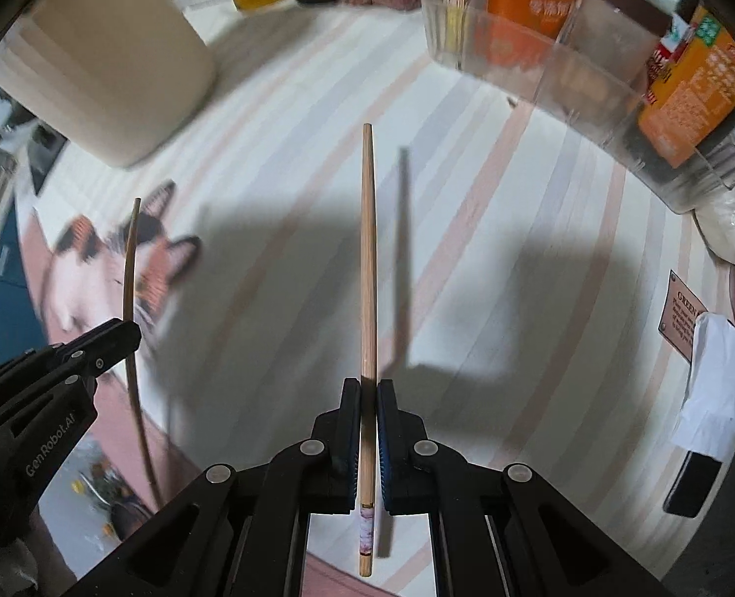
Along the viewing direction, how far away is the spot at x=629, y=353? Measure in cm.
12.7
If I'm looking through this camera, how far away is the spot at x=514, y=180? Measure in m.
0.154
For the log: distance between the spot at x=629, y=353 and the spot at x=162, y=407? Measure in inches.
11.4
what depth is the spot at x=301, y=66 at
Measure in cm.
19.4
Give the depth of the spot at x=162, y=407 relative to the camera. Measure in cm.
15.7
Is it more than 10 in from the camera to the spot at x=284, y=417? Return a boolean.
false
